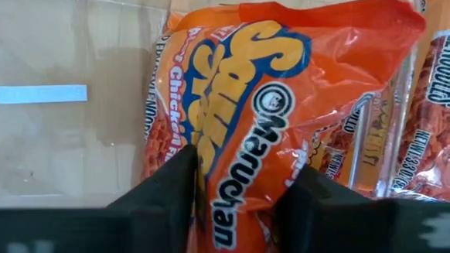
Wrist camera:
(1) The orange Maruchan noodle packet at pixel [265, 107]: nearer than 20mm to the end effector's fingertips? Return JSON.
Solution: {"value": false}
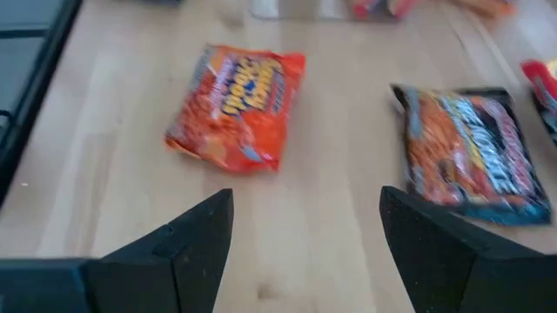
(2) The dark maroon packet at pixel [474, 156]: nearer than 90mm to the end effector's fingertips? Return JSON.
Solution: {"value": false}
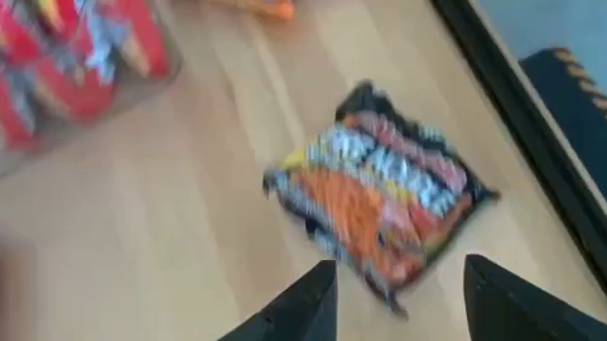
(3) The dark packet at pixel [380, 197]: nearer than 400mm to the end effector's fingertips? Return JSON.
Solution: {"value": true}
